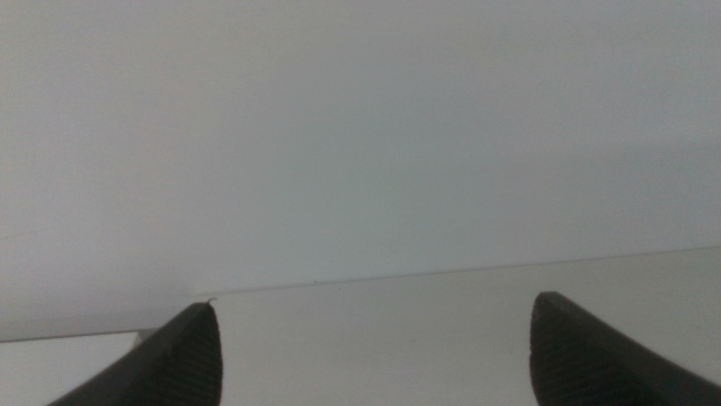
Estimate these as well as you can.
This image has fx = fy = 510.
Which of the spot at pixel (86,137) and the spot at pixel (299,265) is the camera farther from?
The spot at pixel (299,265) is more distant.
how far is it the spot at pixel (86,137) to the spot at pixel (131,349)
They're about 26.2 cm apart.
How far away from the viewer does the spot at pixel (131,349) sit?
About 63.2 cm.
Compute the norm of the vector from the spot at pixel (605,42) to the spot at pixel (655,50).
Looks like 6.2 cm.
